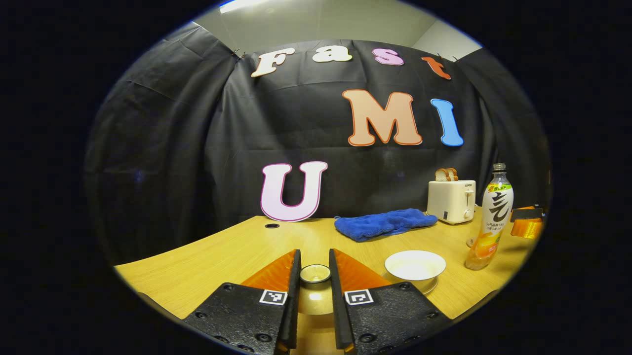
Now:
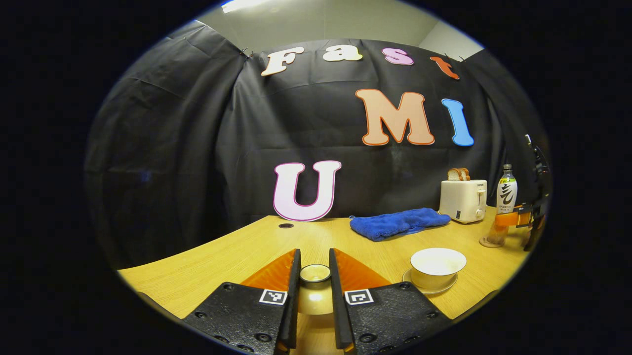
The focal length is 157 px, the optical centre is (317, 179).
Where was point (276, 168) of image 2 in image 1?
[264, 169]
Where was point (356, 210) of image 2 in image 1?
[343, 210]
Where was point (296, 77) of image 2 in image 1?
[285, 78]
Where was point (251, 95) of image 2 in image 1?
[240, 97]
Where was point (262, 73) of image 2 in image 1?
[252, 74]
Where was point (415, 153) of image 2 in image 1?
[402, 154]
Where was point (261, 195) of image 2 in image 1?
[249, 195]
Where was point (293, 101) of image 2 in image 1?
[281, 102]
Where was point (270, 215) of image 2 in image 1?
[258, 216]
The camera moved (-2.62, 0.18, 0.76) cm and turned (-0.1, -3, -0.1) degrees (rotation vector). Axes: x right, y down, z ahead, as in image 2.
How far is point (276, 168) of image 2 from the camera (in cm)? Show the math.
Match in image 1: (264, 169)
Lens distortion: small
Without the rotation = (264, 169) rotated by (0.1, 3, 0.1) degrees = (273, 169)
Disparity in x = 273 − 276 = -3 px, too small to triangulate
Depth ≈ 79.3 cm
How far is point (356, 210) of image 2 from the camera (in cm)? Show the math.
Match in image 1: (343, 210)
Lens distortion: small
Without the rotation = (343, 210) rotated by (0.1, 3, 0.1) degrees = (351, 210)
Disparity in x = 351 − 356 = -5 px, too small to triangulate
Depth ≈ 73.6 cm
